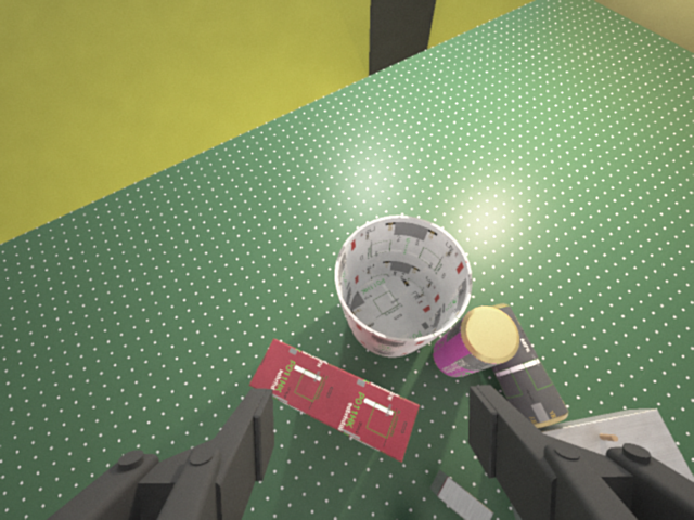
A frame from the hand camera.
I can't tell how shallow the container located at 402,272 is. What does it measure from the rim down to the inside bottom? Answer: about 141 mm
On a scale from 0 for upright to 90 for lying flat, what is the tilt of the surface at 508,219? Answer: about 90°
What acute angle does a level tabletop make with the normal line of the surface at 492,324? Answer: about 90°
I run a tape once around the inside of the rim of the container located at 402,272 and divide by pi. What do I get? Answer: about 127 mm
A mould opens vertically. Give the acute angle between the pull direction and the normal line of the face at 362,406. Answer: about 0°
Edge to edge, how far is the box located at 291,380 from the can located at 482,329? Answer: about 77 mm
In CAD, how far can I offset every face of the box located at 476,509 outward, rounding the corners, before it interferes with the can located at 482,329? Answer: about 103 mm
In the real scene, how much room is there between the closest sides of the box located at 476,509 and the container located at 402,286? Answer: about 126 mm
